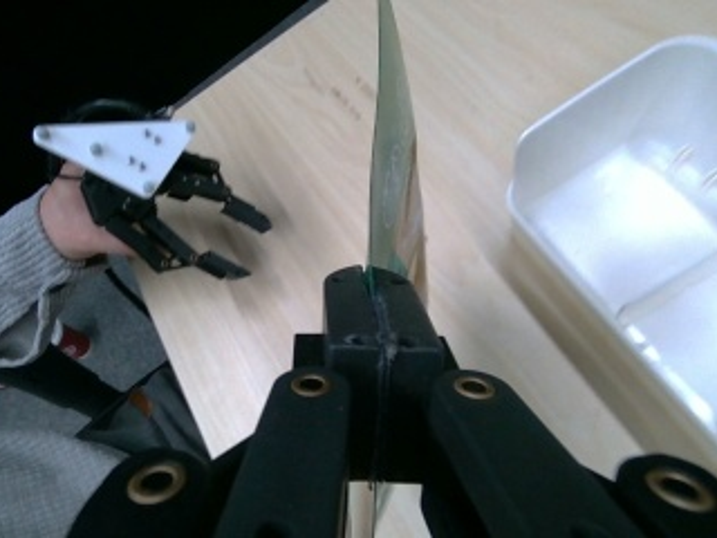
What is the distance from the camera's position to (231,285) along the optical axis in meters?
0.425

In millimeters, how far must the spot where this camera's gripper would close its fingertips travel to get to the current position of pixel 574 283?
242

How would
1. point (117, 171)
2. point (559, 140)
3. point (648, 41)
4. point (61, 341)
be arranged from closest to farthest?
point (117, 171) < point (559, 140) < point (648, 41) < point (61, 341)

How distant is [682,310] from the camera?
0.338 metres

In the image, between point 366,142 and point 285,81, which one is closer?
point 366,142

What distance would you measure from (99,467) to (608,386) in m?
0.411

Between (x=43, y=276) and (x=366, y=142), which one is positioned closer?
(x=43, y=276)

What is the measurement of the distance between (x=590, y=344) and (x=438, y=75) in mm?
269

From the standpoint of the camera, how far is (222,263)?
0.372 m

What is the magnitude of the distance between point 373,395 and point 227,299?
360 millimetres

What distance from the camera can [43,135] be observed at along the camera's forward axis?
10.26 inches

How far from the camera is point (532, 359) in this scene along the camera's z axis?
34.9cm

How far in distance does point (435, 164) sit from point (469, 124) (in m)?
0.047

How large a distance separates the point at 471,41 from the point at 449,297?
0.249 m

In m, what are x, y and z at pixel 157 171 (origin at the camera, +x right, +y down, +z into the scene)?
(-0.128, -0.062, 0.300)

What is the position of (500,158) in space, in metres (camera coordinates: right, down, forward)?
(0.115, -0.091, 0.411)

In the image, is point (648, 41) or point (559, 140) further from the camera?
point (648, 41)

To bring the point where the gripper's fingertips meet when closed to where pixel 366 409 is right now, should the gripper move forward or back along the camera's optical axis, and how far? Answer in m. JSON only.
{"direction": "back", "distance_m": 0.030}

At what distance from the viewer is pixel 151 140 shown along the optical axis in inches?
11.71

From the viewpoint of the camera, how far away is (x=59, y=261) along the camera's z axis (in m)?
0.375

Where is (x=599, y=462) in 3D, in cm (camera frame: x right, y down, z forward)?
(15.0, 12.2, 31.8)

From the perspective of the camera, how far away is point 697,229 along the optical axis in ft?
1.168

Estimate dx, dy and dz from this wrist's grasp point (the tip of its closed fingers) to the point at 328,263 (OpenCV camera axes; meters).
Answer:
(-0.025, -0.011, 0.299)

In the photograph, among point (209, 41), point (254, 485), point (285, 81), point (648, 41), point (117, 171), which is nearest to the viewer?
point (254, 485)

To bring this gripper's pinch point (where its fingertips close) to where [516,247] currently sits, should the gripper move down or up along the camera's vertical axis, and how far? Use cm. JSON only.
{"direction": "up", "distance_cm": 2.3}

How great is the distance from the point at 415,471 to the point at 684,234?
1.151 ft

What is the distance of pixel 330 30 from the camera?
20.10 inches
